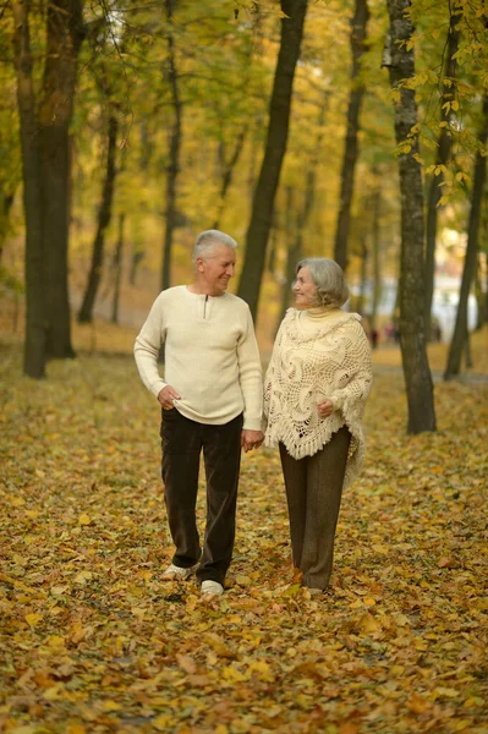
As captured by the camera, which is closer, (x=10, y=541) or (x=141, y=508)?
(x=10, y=541)

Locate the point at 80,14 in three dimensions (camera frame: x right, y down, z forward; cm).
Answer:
(-219, -470, 1281)

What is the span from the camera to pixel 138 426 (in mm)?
13594

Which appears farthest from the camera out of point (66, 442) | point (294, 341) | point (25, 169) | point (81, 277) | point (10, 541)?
point (81, 277)

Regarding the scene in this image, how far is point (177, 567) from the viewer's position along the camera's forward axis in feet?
21.1

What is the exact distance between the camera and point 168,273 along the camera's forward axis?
24516 mm

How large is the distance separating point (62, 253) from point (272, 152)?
25.2 ft

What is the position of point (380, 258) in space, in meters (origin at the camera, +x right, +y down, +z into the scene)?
(9.02, -7.13, 63.28)

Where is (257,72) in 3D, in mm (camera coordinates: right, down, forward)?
(279, -6093, 19906)

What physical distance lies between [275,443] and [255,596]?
0.98m

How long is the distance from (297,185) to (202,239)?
3240 centimetres

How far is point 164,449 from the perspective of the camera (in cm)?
612

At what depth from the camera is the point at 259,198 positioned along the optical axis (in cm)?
1420

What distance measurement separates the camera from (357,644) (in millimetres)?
5320

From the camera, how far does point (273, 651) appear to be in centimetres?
522

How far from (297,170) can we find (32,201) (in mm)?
21440

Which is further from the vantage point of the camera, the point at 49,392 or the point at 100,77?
the point at 49,392

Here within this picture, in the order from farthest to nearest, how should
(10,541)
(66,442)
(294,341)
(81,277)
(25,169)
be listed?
(81,277) → (25,169) → (66,442) → (10,541) → (294,341)

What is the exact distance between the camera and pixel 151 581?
21.0ft

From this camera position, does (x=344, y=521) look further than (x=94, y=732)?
Yes

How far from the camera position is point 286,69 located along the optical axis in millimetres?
13742

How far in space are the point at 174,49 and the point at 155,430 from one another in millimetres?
7711

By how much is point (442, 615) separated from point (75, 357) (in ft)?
57.6
